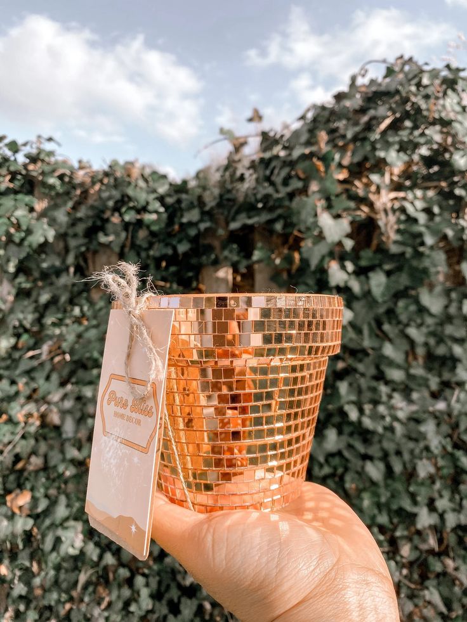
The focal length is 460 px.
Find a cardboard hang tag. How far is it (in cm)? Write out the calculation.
Location: (127, 434)
Endpoints: (120, 544), (143, 312)
Size in the image = √((143 − 120)² + (544 − 312)²) = 233 px
Actual size ≈ 10.2 cm
Distance = focal length × actual size ÷ size in the image = 460 × 10.2 ÷ 233 = 20.1 cm
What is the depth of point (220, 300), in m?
0.191
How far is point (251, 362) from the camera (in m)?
0.201
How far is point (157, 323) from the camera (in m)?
0.192
